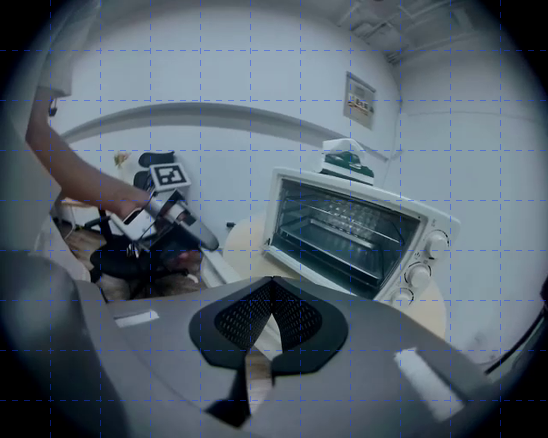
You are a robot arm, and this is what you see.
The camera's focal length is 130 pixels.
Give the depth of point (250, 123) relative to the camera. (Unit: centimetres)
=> 96.6 centimetres
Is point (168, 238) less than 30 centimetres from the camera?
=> yes
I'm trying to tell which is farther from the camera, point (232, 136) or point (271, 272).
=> point (232, 136)
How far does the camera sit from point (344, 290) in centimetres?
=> 26.3 centimetres
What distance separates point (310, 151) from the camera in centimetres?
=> 115.6 centimetres
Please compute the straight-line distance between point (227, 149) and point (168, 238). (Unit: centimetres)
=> 103.6 centimetres
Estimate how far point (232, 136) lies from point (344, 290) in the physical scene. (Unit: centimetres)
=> 123.2 centimetres
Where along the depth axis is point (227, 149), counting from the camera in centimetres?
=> 101.0 centimetres
